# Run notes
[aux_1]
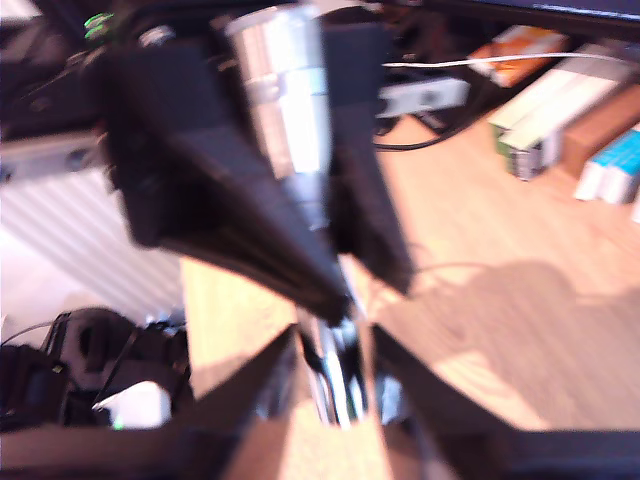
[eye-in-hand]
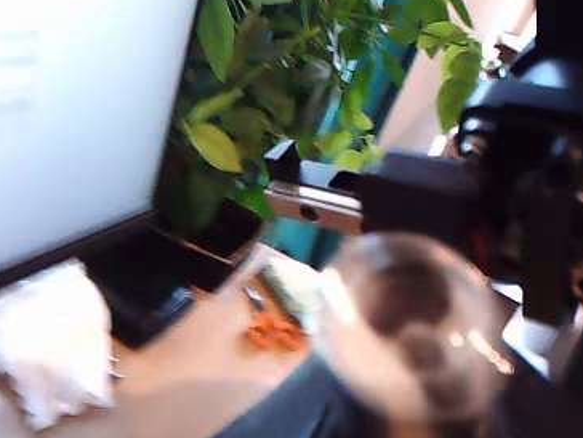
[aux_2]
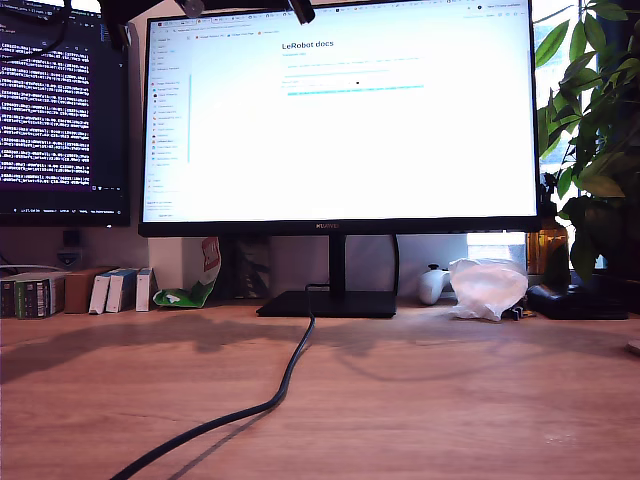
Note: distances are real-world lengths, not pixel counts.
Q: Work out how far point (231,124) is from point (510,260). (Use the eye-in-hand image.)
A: Estimated: 18.8 in.
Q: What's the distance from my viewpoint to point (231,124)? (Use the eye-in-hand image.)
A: 25.1 in, roughly.
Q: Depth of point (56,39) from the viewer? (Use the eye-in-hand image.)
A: Roughly 16.1 in from the viewpoint.
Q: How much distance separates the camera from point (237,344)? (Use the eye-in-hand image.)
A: The depth is 27.2 in.
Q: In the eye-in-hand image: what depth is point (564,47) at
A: 7.6 in, roughly.
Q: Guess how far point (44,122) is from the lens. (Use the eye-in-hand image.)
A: I'd estimate 17.1 in.
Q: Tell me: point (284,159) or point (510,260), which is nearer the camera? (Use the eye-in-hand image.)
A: That would be point (510,260).
